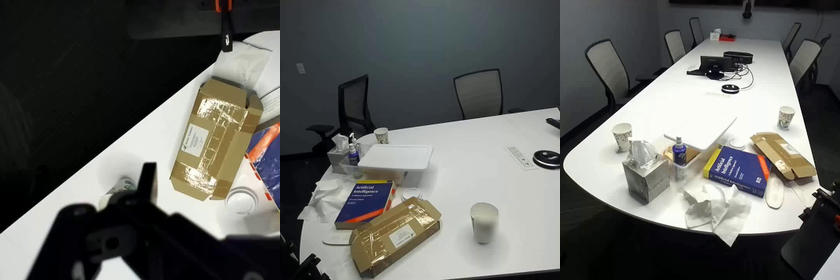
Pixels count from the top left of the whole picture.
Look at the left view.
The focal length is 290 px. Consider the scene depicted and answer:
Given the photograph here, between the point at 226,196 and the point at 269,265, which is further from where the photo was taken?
the point at 226,196

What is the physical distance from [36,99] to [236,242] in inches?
72.60

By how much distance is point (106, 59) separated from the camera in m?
1.591

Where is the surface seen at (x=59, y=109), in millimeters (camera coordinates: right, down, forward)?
(-468, -181, 1778)

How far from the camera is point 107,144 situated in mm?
1758

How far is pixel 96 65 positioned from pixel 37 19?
1.302ft

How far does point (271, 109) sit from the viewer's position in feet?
2.159

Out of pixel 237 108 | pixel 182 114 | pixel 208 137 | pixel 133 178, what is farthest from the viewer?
pixel 133 178

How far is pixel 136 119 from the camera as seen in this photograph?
1.645 meters

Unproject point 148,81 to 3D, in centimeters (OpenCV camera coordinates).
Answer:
(5.0, -31.7, 155.4)

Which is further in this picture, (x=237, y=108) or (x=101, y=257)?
(x=237, y=108)

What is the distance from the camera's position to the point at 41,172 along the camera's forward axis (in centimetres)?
196.1

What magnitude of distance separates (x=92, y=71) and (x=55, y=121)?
1.325ft

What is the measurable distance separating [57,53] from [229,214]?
1.317 m

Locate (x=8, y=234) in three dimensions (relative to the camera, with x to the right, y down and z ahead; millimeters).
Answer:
(-455, 332, 1077)

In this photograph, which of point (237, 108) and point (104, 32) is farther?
point (104, 32)

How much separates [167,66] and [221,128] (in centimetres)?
91.0

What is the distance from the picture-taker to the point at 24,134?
1.908 meters

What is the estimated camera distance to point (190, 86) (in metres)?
0.712

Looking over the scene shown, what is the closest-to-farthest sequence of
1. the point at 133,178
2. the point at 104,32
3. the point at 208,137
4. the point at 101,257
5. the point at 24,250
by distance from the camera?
the point at 101,257, the point at 208,137, the point at 133,178, the point at 24,250, the point at 104,32

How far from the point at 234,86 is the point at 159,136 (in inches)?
9.49

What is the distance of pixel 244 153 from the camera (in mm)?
668

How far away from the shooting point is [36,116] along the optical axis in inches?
72.49
